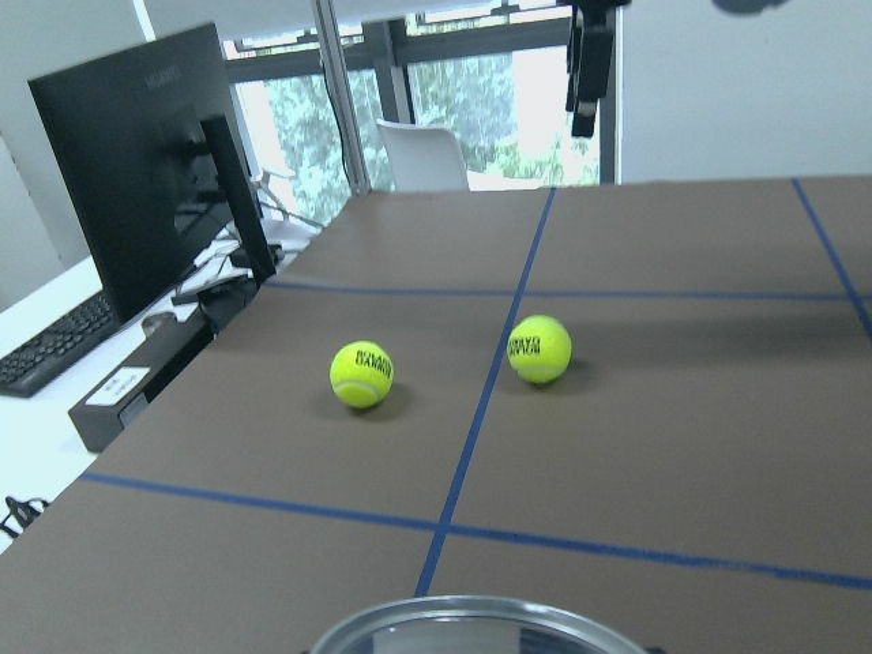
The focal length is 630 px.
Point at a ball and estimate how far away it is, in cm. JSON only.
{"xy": [361, 368], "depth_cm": 66.0}
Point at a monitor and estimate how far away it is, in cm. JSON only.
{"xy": [123, 115], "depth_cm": 85.3}
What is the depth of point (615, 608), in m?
0.454
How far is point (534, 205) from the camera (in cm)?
111.5
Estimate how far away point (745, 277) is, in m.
0.818
